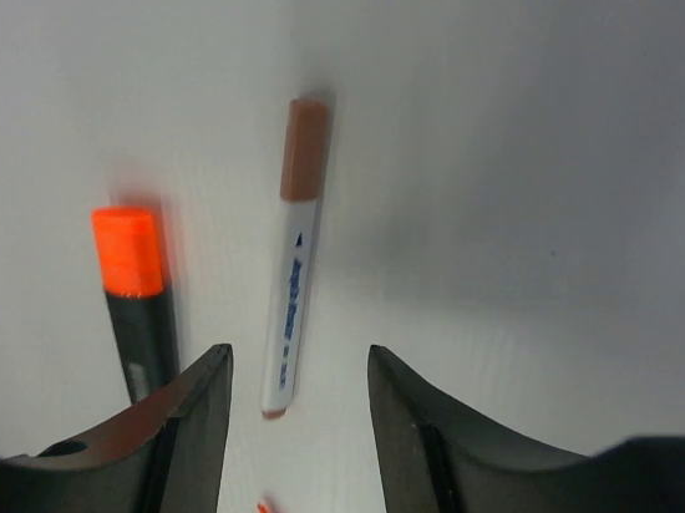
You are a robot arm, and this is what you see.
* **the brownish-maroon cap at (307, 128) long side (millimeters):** 30
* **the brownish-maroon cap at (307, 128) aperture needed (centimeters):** 1.2
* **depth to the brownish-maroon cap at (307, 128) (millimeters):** 147
